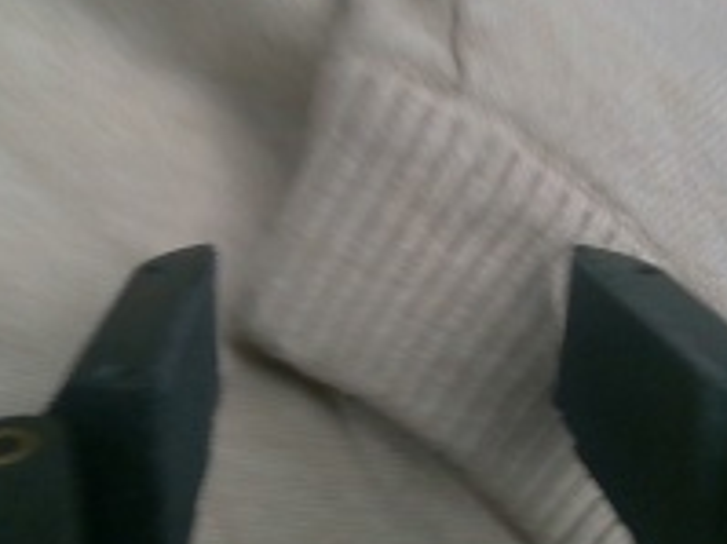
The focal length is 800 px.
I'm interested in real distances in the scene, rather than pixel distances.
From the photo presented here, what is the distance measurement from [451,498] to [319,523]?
0.017 m

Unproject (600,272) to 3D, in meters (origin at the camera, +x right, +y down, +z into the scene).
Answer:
(0.027, 0.000, 0.091)

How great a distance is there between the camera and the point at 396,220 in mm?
99

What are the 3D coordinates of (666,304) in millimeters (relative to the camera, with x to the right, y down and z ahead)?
(31, 3, 84)

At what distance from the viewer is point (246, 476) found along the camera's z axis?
95 millimetres

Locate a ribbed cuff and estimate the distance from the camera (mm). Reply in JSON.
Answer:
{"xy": [425, 290], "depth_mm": 99}

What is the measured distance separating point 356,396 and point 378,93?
0.038 metres

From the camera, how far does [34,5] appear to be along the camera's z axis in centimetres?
11.9

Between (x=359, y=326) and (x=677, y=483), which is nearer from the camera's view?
(x=677, y=483)

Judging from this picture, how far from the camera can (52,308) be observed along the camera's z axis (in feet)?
0.366

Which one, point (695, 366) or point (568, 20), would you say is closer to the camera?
point (695, 366)

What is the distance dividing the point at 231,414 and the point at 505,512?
0.118ft

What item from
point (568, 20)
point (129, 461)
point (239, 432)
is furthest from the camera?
point (568, 20)

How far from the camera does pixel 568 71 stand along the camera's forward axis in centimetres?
14.0

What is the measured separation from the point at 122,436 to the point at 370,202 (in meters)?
0.045

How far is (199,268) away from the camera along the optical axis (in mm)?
87

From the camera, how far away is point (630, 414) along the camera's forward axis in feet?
0.270

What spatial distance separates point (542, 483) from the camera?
0.097 m
